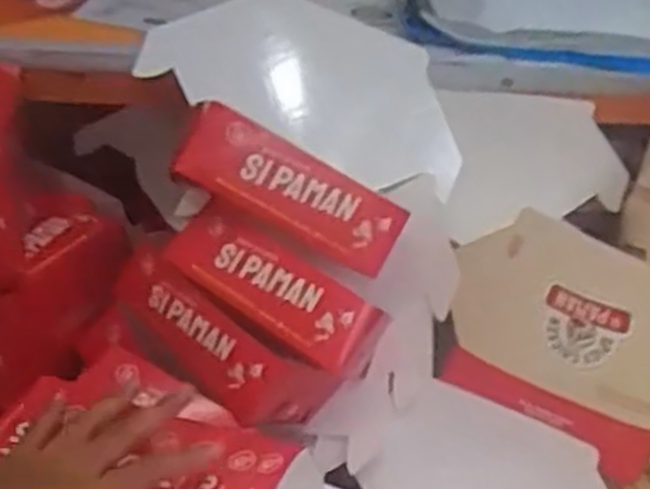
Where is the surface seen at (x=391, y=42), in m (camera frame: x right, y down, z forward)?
(0.058, -0.175, 0.805)

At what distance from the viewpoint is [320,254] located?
2.333 ft

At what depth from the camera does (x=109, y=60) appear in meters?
0.825

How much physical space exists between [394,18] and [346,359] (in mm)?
387

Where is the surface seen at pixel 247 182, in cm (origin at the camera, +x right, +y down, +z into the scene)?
(-5.8, -4.6, 69.9)

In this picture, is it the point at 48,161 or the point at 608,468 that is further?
the point at 48,161

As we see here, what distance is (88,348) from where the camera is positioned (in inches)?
30.34

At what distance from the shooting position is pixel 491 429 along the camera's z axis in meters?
0.732

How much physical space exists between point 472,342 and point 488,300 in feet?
0.121

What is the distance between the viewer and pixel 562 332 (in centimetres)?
69.3

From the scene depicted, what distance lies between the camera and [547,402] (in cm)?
71.5

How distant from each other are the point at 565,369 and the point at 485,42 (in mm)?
333

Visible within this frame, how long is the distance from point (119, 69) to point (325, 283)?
290 mm

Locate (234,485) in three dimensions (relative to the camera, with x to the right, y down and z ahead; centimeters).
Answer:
(-5.4, 14.5, 55.2)

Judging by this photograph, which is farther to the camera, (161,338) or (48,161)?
(48,161)

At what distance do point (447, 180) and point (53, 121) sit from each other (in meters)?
0.396

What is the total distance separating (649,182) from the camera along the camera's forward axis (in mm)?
799

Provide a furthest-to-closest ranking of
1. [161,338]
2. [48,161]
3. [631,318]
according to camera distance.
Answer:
1. [48,161]
2. [161,338]
3. [631,318]

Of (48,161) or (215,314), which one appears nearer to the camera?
(215,314)

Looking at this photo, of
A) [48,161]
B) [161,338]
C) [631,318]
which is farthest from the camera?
[48,161]

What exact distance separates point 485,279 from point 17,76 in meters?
0.466

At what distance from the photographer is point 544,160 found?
2.919 feet

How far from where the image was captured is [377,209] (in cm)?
69.6
